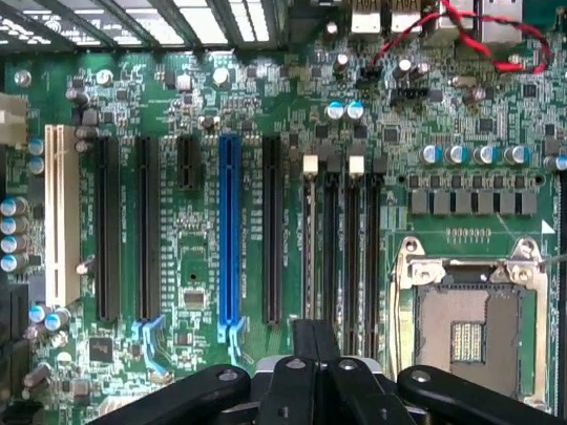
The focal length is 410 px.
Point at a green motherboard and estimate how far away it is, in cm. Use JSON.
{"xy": [403, 199], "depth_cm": 20.2}
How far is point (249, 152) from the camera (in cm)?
20.5
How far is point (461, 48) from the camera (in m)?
0.193
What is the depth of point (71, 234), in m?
0.200
